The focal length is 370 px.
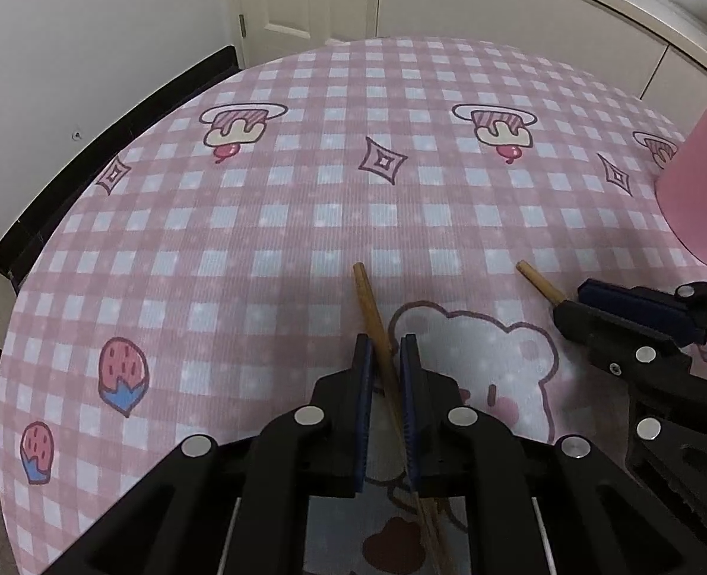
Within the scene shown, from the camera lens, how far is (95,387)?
0.12m

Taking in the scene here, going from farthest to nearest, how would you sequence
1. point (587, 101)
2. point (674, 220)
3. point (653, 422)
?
point (587, 101) > point (674, 220) > point (653, 422)

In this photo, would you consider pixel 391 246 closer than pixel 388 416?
No

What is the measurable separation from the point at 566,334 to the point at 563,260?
37mm

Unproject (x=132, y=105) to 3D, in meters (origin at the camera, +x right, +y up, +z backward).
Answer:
(-0.885, 0.676, -1.119)

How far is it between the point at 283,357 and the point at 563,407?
10.5cm

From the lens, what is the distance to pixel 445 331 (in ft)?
0.43

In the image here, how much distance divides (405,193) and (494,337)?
0.07 m

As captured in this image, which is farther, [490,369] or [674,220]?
[674,220]

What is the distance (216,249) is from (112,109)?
1.40m

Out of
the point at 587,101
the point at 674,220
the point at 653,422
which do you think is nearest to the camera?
the point at 653,422

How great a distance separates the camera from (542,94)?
0.20 metres

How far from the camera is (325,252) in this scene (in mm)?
148

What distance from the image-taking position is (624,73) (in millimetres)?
280

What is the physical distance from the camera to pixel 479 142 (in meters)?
0.18

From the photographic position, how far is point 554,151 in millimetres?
177

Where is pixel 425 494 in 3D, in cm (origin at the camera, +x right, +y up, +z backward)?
(1.5, -4.6, -7.0)

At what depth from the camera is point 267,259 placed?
0.15 meters

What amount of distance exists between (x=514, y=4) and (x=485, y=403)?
0.43 metres

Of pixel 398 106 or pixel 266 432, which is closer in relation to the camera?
pixel 266 432

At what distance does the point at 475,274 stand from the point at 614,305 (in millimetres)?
59

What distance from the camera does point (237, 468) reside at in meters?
0.07

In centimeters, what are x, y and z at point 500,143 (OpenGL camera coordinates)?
(8.0, 7.8, -17.9)
